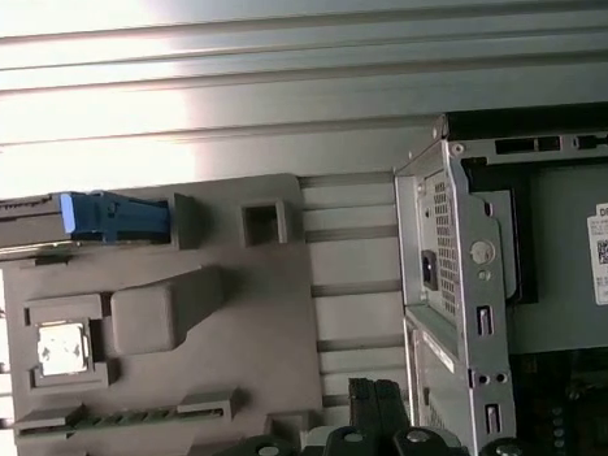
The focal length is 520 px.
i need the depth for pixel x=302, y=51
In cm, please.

~37.6 cm.

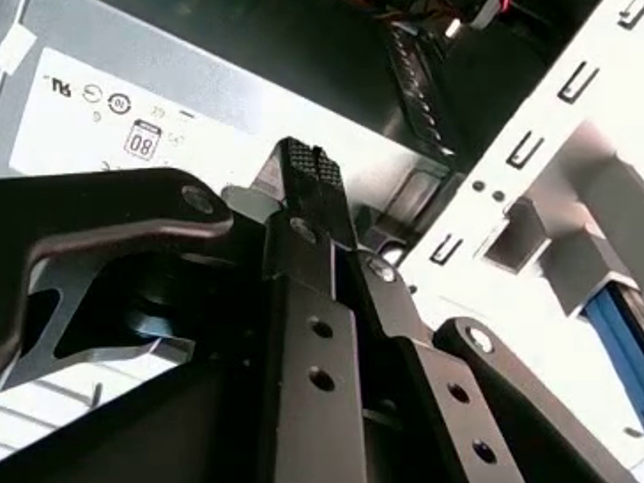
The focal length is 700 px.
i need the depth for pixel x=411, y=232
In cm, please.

~22.2 cm.

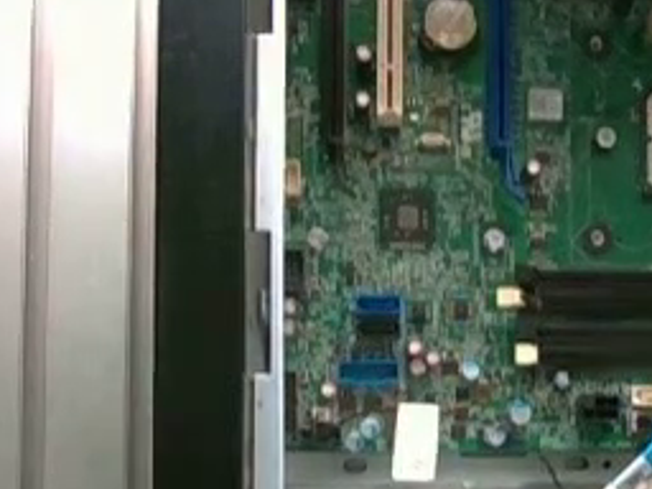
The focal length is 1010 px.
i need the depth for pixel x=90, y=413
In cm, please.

~39.9 cm.

